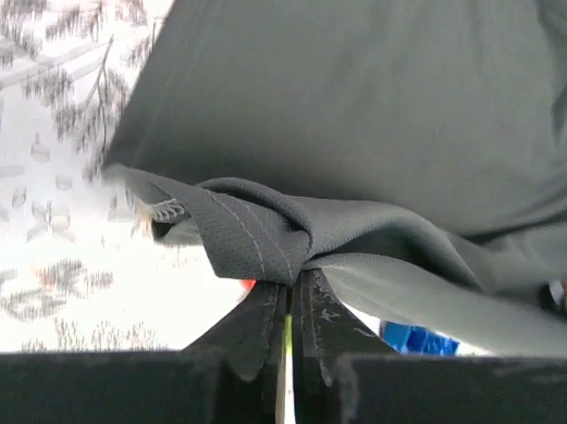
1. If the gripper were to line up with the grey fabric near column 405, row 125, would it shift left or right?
right
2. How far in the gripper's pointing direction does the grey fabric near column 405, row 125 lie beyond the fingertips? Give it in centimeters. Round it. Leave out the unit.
14
